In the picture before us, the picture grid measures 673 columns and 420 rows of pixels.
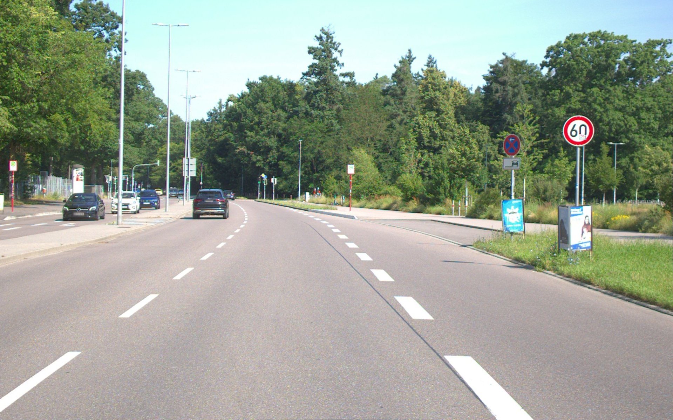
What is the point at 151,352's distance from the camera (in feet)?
36.7

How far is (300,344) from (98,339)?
206 centimetres

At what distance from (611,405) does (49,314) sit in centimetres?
768

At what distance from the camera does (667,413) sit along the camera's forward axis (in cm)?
853

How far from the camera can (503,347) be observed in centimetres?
1178

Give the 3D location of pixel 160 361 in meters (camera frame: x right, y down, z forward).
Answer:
(-1.53, 1.37, 10.58)

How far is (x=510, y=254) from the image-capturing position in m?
28.8

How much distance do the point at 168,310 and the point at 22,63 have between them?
58858mm

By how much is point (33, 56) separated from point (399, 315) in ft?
223

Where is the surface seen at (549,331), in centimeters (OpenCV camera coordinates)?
(239, 139, 1334)

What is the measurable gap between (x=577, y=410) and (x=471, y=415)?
815 mm

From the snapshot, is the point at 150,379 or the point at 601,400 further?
the point at 150,379

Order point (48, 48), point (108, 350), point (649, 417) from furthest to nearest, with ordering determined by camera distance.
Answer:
point (48, 48), point (108, 350), point (649, 417)

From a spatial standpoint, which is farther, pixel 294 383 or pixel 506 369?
pixel 506 369

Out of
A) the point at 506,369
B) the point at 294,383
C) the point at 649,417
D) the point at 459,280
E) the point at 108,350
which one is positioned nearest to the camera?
the point at 649,417

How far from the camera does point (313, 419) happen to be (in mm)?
8065

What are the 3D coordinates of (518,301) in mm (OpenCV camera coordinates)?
(2612, 1350, 16997)

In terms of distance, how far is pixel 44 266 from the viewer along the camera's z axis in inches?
903

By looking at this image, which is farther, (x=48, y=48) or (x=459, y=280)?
(x=48, y=48)

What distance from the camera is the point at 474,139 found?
7947cm

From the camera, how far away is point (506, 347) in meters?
11.8

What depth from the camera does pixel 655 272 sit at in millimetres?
20227

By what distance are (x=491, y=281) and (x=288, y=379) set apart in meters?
11.4
